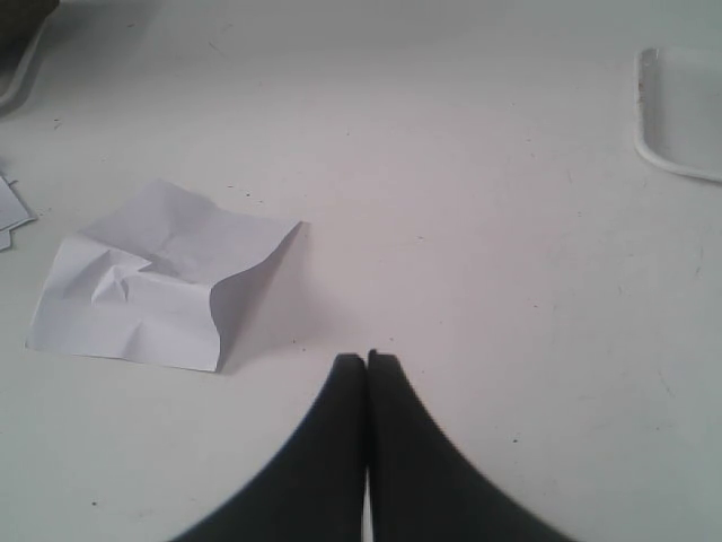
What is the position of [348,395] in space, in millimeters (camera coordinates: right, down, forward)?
(-2, 27, 99)

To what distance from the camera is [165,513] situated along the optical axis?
0.227 metres

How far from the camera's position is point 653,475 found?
23.5 cm

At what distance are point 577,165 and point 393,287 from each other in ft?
0.580

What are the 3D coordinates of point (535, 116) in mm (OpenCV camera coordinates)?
(139, -102, 442)

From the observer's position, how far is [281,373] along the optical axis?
0.891ft

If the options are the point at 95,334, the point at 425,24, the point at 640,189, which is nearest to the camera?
the point at 95,334

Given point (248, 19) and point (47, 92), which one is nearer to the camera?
point (47, 92)

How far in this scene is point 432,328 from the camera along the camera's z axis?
0.290m

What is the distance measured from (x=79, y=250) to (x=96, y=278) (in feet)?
0.062

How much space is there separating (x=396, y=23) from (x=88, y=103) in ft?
0.998

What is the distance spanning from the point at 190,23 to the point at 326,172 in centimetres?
30.0

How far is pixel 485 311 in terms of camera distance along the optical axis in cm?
29.8

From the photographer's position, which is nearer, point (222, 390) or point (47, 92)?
point (222, 390)

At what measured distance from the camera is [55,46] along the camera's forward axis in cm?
54.1

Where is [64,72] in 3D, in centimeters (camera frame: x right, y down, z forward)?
(-26.4, -15.5, 50.2)

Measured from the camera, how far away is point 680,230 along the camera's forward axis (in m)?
0.342

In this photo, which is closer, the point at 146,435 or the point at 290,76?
the point at 146,435

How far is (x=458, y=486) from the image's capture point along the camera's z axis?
74 millimetres

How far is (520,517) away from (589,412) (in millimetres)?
210

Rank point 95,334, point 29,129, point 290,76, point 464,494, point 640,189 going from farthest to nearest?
point 290,76 → point 29,129 → point 640,189 → point 95,334 → point 464,494

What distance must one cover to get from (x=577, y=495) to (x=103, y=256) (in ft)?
0.837

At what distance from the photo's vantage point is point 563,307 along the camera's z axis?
11.75 inches
